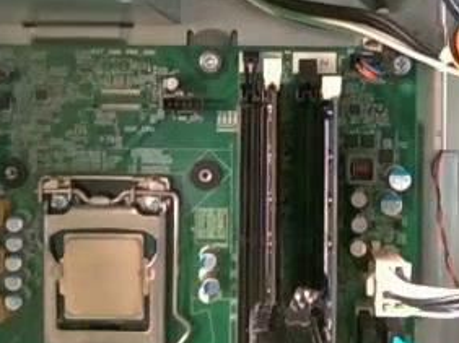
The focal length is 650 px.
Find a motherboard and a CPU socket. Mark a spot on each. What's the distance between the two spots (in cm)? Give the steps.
Motherboard: pixel (38, 225), depth: about 24.8 cm
CPU socket: pixel (106, 225), depth: about 24.4 cm
Offset across the image: about 2.7 cm
Depth offset = 24.8 - 24.4 = 0.4 cm
Distance = sqrt(offset across the image^2 + depth offset^2) = sqrt(2.7^2 + 0.4^2) = 2.7 cm
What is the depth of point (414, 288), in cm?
21.4
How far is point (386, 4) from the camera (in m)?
0.254
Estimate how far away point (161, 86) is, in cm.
25.0
